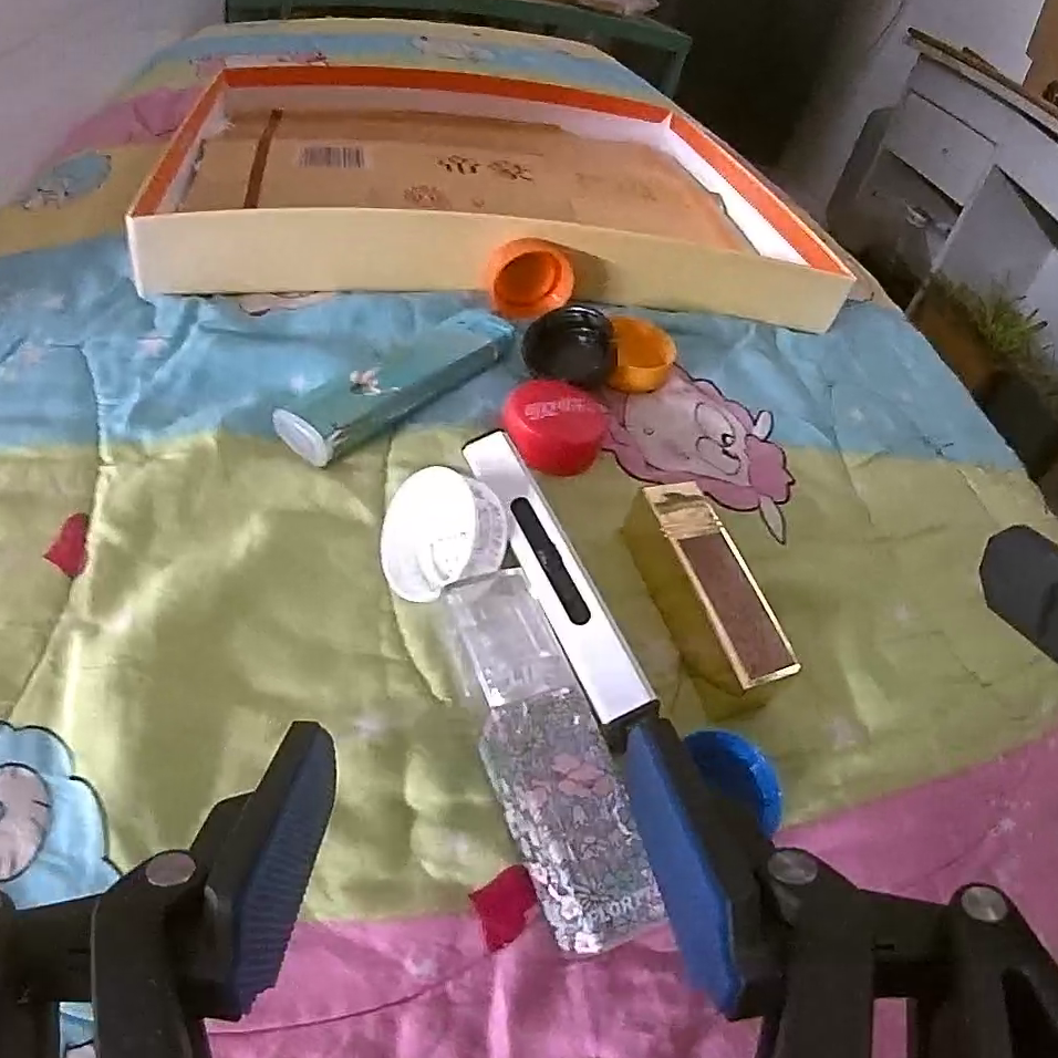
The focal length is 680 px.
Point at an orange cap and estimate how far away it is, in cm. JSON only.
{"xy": [533, 277], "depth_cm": 22.9}
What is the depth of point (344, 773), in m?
0.131
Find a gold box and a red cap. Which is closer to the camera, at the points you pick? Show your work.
Gold box: at (714, 601), depth ≈ 15.2 cm
Red cap: at (556, 415), depth ≈ 18.7 cm
Compare the depths: 15.2 < 18.7
Closer to the camera: gold box
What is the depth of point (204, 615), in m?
0.145
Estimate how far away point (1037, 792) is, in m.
0.151
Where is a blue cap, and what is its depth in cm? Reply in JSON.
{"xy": [736, 773], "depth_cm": 13.7}
